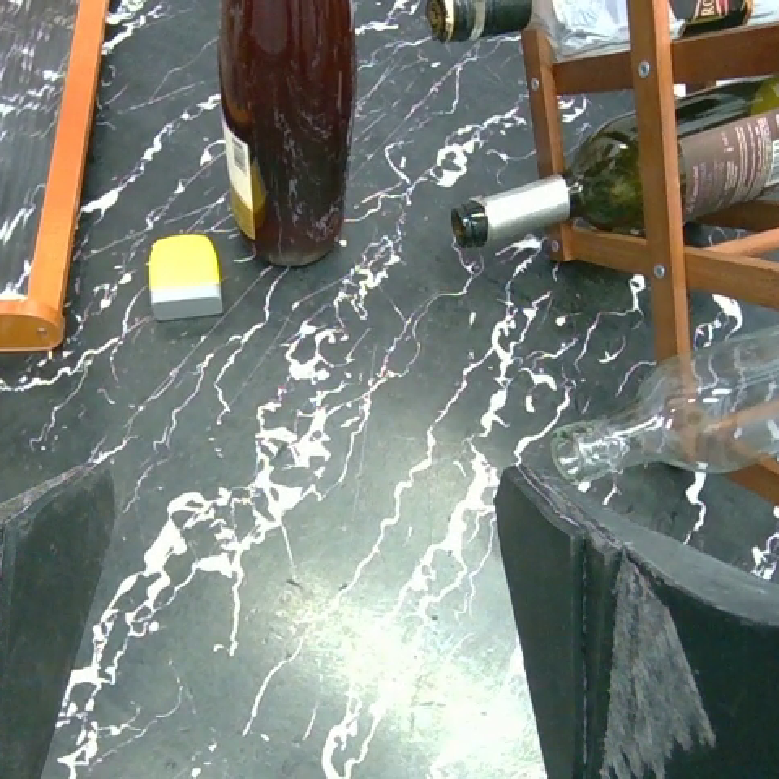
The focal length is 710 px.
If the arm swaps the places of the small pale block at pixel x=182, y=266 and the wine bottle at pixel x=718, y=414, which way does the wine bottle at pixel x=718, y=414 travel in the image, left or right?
Left
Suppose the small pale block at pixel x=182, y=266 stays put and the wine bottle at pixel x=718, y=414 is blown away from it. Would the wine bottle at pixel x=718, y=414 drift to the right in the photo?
Yes
